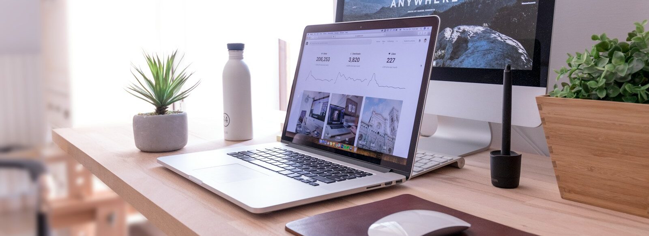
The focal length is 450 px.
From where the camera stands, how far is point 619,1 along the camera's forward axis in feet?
2.94

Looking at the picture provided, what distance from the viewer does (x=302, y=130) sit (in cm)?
95

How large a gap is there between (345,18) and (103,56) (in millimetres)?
2132

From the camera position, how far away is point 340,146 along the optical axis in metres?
0.85

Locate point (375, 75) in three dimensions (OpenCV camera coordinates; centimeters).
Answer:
(9, -8, 84)

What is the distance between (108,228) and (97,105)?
0.77 meters

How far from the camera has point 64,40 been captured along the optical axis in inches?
106

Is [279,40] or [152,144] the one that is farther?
[279,40]

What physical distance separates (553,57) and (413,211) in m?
0.69

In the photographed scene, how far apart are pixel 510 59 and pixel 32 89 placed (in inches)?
106

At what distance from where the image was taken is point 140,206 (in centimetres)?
69

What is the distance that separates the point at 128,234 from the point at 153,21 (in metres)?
1.34

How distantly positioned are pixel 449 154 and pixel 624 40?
41 centimetres

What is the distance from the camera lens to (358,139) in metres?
0.82

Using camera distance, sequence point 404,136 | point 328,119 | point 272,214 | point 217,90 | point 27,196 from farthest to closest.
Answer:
point 217,90 → point 27,196 → point 328,119 → point 404,136 → point 272,214

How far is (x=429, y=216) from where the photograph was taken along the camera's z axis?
0.50m

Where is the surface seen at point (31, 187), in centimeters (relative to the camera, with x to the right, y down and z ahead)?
(-154, 36, 238)

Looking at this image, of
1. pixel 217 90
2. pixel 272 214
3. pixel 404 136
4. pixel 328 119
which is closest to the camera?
pixel 272 214

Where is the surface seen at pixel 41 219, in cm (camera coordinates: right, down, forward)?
(-146, 52, 233)

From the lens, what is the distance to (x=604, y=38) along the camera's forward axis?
2.03 ft

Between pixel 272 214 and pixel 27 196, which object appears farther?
pixel 27 196

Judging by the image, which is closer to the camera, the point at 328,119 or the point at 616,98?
the point at 616,98

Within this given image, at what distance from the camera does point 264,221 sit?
21.9 inches
